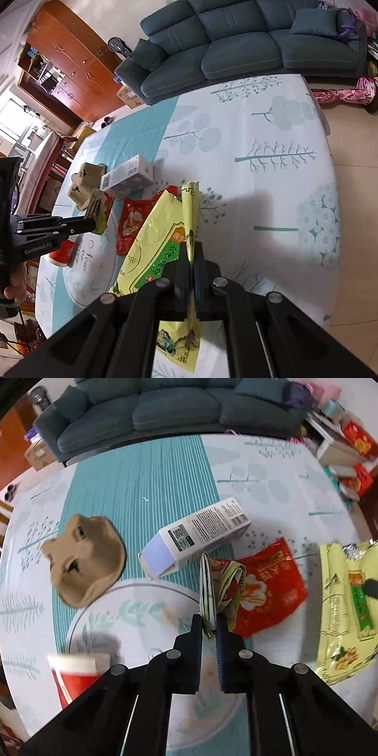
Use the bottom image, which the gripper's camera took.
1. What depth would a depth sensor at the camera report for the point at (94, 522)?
About 17.3 centimeters.
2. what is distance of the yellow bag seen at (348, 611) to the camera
About 13.5 centimeters.
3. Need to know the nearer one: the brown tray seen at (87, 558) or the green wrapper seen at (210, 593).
The green wrapper.
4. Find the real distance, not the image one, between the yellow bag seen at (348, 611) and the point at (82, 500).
About 35.9 centimeters.
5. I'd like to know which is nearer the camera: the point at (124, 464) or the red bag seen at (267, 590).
The red bag seen at (267, 590).
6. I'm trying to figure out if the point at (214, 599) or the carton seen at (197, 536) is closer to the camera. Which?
The point at (214, 599).
